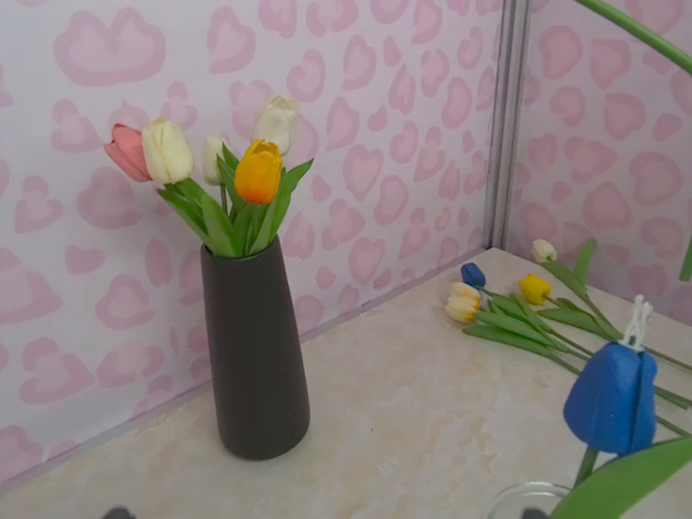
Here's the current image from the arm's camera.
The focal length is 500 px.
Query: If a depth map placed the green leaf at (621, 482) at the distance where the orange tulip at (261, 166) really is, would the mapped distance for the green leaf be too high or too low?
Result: Too high
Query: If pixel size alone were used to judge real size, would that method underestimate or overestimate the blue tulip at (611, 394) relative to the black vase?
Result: Overestimate
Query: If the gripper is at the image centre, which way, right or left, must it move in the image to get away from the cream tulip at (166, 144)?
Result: Right
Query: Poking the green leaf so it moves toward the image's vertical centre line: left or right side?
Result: Right
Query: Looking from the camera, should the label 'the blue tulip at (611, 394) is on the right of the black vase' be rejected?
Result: No
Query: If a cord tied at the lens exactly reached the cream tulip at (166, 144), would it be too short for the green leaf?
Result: No
